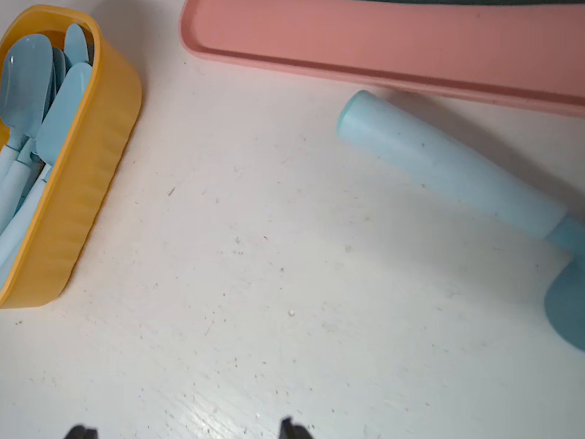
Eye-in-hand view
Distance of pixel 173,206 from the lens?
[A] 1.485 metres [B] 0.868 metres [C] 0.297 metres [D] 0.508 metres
C
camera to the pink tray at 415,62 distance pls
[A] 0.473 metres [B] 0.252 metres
B
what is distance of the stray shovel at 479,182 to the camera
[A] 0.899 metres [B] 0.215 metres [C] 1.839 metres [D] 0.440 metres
B
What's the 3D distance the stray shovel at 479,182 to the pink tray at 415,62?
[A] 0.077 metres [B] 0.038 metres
A
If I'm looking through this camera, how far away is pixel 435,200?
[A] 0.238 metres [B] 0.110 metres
A
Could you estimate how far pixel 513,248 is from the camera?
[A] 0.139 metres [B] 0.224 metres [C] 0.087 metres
B
